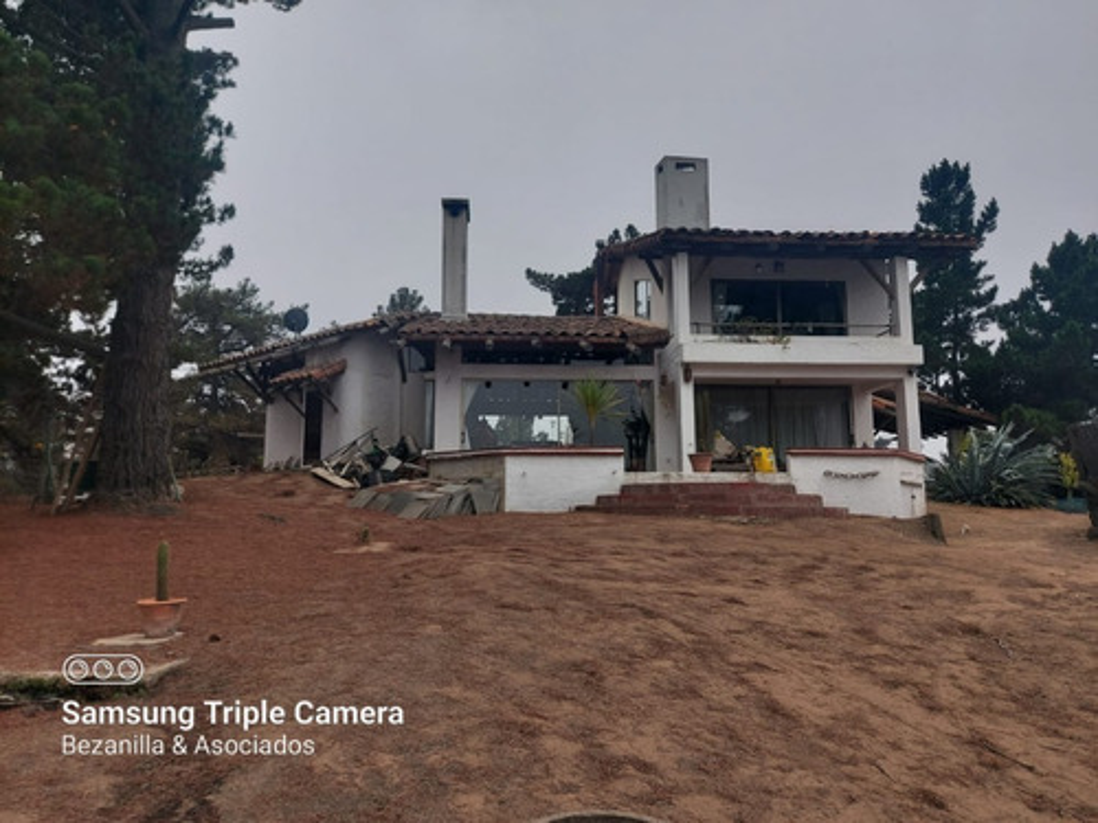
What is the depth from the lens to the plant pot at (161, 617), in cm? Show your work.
Edge pixels: (136, 602), (186, 602)
True size across the view ≈ 35.2 cm
Apparent size = 186 - 136 = 50 px
Focal length ≈ 700 px
Depth = focal length × true size / apparent size = 700 × 35.2 / 50 = 492.8 cm
